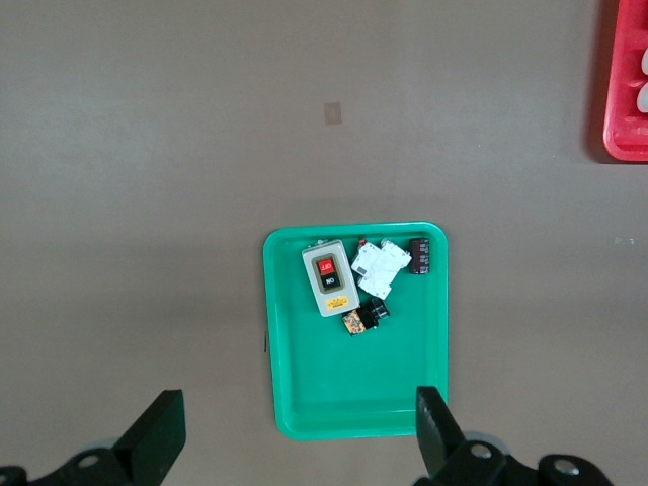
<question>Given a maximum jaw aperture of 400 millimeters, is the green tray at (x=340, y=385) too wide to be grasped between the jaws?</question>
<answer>no</answer>
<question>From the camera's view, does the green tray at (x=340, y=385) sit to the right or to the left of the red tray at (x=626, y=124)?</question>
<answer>left</answer>
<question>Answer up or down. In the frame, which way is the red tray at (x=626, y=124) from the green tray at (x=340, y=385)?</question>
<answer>up</answer>
